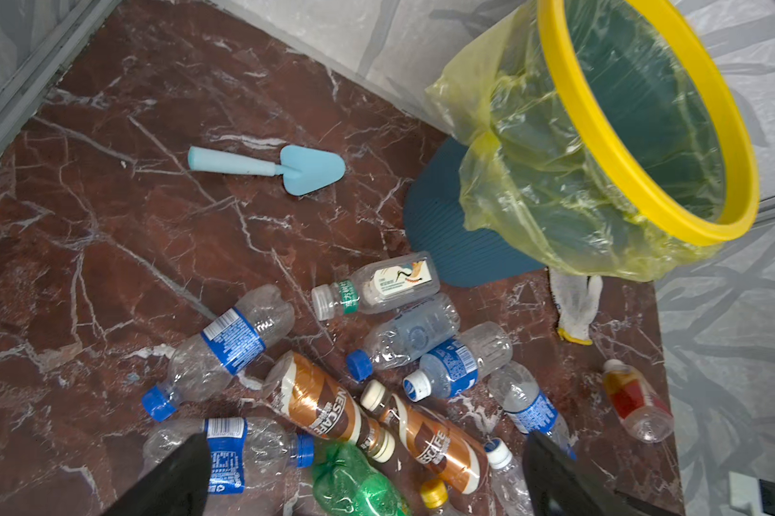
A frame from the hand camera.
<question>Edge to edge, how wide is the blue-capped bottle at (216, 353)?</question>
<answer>5.3 cm</answer>
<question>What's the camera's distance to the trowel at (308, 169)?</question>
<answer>45.7 cm</answer>
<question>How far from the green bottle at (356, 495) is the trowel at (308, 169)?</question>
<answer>37.6 cm</answer>
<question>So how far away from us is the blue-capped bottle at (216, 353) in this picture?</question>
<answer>31.3 cm</answer>
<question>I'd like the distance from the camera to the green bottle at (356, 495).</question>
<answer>32.6 cm</answer>
